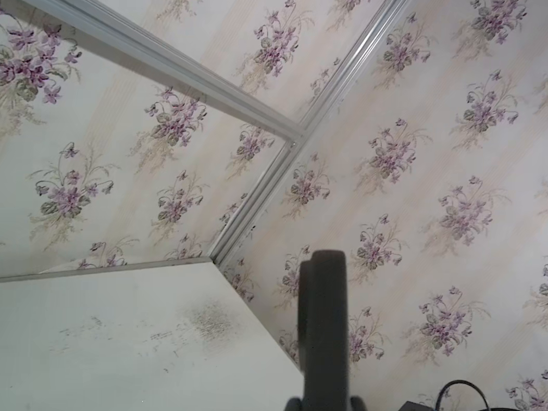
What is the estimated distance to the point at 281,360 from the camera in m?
0.791

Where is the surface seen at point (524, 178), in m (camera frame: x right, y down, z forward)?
(0.528, -0.052, 0.669)

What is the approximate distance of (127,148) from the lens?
0.638 meters

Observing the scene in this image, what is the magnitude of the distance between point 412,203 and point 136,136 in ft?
1.900

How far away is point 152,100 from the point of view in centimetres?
61.5

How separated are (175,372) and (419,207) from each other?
582 mm

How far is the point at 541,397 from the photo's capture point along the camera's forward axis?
627 mm

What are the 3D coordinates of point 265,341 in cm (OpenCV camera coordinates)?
(-1.3, 29.2, 80.7)

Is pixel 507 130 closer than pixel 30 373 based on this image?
No

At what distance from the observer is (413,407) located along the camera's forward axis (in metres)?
0.282

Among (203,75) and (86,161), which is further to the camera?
(86,161)

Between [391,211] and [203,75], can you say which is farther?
[391,211]

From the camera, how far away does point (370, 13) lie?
2.634ft

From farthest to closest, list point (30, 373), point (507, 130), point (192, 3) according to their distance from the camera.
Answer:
1. point (507, 130)
2. point (192, 3)
3. point (30, 373)

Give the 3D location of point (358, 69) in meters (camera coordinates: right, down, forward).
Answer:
(0.211, -0.312, 0.847)

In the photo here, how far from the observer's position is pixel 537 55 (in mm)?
672

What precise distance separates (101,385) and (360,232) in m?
0.575

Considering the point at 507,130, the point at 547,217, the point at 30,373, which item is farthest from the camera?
the point at 507,130

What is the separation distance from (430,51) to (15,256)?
0.875 metres

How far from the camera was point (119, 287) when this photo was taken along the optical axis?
2.264 ft

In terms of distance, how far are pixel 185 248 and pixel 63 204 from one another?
33.2cm

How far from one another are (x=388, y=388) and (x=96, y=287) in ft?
2.098

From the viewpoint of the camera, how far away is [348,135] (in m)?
0.864
